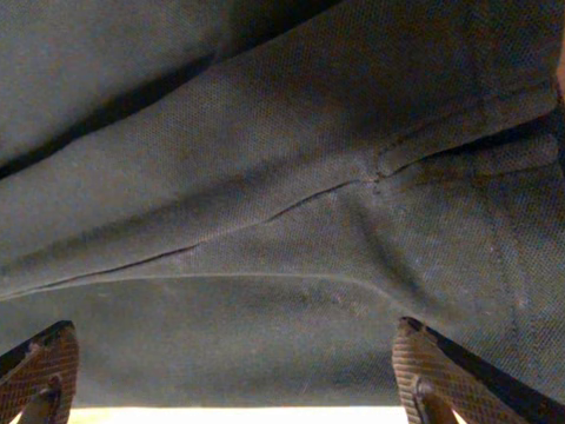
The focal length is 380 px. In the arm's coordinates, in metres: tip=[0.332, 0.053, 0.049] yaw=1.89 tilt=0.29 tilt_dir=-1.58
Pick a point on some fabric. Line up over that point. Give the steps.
Fabric: pixel (227, 180)
Going straight down, the gripper lands at: (276, 249)
Error right in the picture ≈ -0.020 m
Error up in the picture ≈ 0.027 m
Picture right, in the arm's axes = (cos(yaw), sin(yaw)) = (cos(1.89), sin(1.89)) = (-0.314, 0.949)
Picture up, in the arm's axes = (-sin(yaw), cos(yaw)) = (-0.949, -0.314)
Move = error right * picture right + error up * picture up = -0.020 * (-0.314, 0.949) + 0.027 * (-0.949, -0.314) = (-0.019, -0.027) m
Target = tip + move = (0.332, 0.053) + (-0.019, -0.027) = (0.313, 0.026) m
Distance to move = sqrt((-0.019)^2 + (-0.027)^2) = 0.033 m
Already lined up (within 0.02 m)? 0.033 >= 0.02, so no
